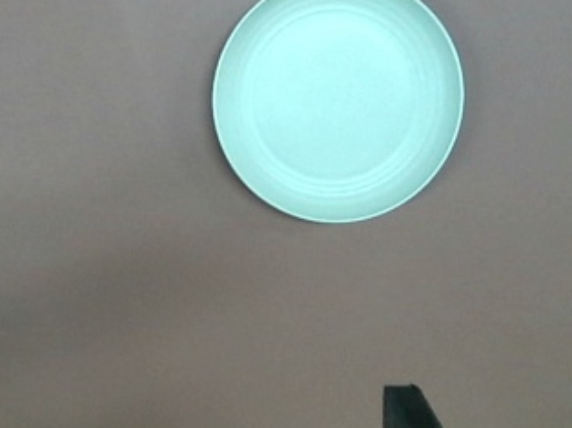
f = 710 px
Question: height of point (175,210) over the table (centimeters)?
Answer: 0.0 cm

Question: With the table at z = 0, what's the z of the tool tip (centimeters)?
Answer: 50.3 cm

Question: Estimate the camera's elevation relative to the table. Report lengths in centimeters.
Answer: 65.6 cm

